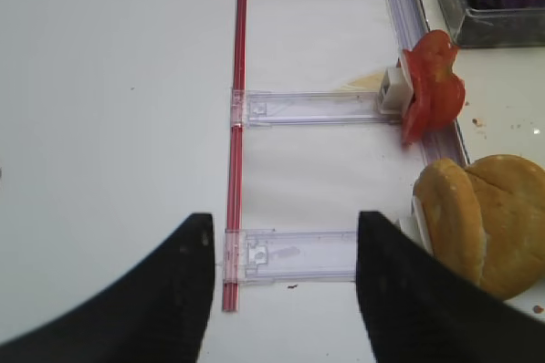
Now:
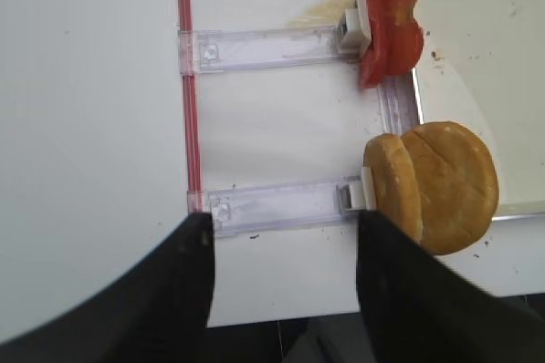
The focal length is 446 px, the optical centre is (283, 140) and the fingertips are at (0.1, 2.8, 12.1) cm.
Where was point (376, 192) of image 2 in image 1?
[429, 224]
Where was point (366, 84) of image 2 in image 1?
[409, 135]
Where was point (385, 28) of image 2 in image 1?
[426, 83]
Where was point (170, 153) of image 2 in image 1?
[212, 194]
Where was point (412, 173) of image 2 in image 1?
[468, 183]
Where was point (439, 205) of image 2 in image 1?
[501, 237]
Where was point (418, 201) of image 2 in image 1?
[478, 208]
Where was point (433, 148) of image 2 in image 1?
[486, 180]
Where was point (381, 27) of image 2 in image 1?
[422, 82]
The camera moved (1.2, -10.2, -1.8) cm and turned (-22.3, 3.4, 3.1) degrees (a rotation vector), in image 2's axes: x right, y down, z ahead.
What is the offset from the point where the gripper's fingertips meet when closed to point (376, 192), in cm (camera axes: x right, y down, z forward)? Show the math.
Match in image 1: (429, 224)
Lens distortion: small
Without the rotation = (429, 224) rotated by (22.3, -3.4, -3.1) degrees = (400, 41)
Parallax in y = 41 - 192 = -151 px
Pixels from centre = 41 - 140 = -99 px
Depth = (focal length * move down - pixels from centre * move ahead) / parallax = (446 * (-10.2) - (-99) * (-1.8)) / (-151) = (-4549.2 - 178.2) / (-151) = -4727.4 / (-151) = 31.3 cm
Right of the camera = (x - centre x) * depth / focal length = (376 - 283) * 31.3 / 446 = 6.5 cm
Down from the camera = (y - centre y) * depth / focal length = (192 - 140) * 31.3 / 446 = 3.6 cm
Offset = (right, down, depth) - fingertips = (6.5, 3.6, 31.3) - (0.1, 2.8, 12.1) = (6.4, 0.8, 19.2) cm
If I closed now, would that point be between the fingertips? no
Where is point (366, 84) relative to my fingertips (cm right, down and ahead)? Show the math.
Match in image 1: (409, 135)
Lens distortion: small
Without the rotation = (409, 135) rotated by (22.3, -3.4, -3.1) degrees = (385, -54)
Parallax in y = -54 - 84 = -138 px
Pixels from centre = -54 - 140 = -194 px
Depth = (focal length * move down - pixels from centre * move ahead) / parallax = (446 * (-10.2) - (-194) * (-1.8)) / (-138) = (-4549.2 - 349.2) / (-138) = -4898.4 / (-138) = 35.5 cm
Right of the camera = (x - centre x) * depth / focal length = (366 - 283) * 35.5 / 446 = 6.6 cm
Down from the camera = (y - centre y) * depth / focal length = (84 - 140) * 35.5 / 446 = -4.5 cm
Offset = (right, down, depth) - fingertips = (6.6, -4.5, 35.5) - (0.1, 2.8, 12.1) = (6.5, -7.3, 23.4) cm
If I closed now, would that point be between the fingertips? no
